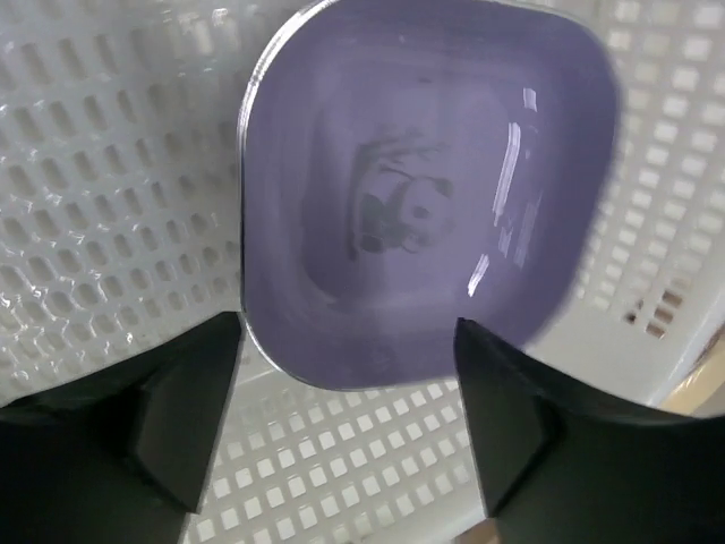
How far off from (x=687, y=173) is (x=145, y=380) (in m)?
0.21

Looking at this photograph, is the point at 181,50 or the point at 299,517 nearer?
the point at 181,50

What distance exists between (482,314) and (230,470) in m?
0.14

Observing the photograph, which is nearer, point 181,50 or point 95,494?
point 95,494

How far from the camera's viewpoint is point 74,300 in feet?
0.55

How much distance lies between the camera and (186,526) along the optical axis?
108 mm

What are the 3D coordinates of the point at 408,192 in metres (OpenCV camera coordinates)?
(0.020, -0.036, 0.192)

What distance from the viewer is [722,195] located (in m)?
0.17

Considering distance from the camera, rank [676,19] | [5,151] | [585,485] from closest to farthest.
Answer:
[585,485], [5,151], [676,19]

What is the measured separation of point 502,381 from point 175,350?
0.08m

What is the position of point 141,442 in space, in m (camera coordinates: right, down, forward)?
(-0.043, 0.032, 0.086)

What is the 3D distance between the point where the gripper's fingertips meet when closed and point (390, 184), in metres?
0.07

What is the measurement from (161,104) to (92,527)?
4.84 inches

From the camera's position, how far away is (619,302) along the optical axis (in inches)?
8.94

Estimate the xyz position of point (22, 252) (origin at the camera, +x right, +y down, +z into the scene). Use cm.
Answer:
(-11.6, -0.8, 15.0)

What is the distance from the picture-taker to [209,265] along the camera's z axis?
185 mm

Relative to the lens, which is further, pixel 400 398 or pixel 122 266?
pixel 400 398

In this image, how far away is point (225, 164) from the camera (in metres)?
0.17

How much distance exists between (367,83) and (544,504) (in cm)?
14.5

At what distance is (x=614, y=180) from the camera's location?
0.20 metres

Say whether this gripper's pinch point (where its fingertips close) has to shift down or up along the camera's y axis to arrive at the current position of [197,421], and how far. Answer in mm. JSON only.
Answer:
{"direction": "down", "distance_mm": 21}

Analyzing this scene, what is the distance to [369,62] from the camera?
162mm

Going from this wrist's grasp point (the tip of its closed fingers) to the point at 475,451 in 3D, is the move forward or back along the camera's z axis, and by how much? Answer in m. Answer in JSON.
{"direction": "back", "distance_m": 0.029}

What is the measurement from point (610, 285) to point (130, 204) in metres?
0.22

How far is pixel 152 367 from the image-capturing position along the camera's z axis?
0.10 m

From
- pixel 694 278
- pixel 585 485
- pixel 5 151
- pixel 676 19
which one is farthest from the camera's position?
pixel 694 278

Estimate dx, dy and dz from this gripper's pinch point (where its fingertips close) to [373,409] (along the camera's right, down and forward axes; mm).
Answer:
(12, 51, 77)
